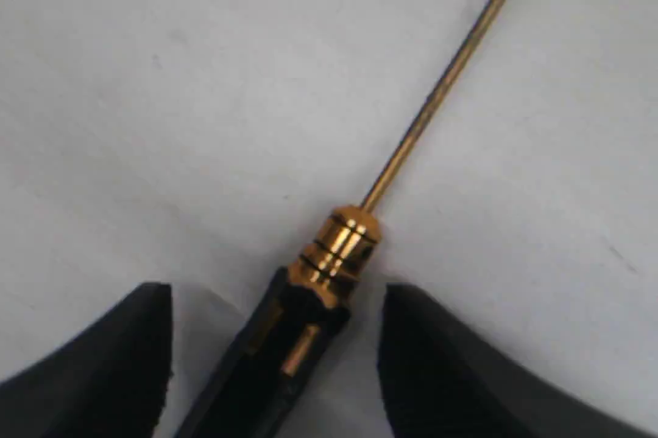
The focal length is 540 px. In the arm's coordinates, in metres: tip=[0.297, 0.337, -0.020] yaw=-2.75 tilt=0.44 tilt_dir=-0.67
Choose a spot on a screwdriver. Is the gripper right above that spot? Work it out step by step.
Screwdriver: at (331, 256)
Spot straight below the gripper: (278, 324)
Offset right in the image: about 0.012 m
Offset up in the image: about 0.016 m
Image right, in the arm's axes = (cos(yaw), sin(yaw)) = (cos(-2.75), sin(-2.75)) = (-0.924, -0.382)
Image up, in the arm's axes = (-sin(yaw), cos(yaw)) = (0.382, -0.924)
Move = offset right * image right + offset up * image up = 0.012 * (-0.924, -0.382) + 0.016 * (0.382, -0.924) = (-0.005, -0.019) m
New position = tip + move = (0.297, 0.337) + (-0.005, -0.019) = (0.292, 0.318) m
Length of the move = sqrt((-0.005)^2 + (-0.019)^2) = 0.01965 m
Lined up (within 0.02 m)? 0.01965 < 0.02, so yes
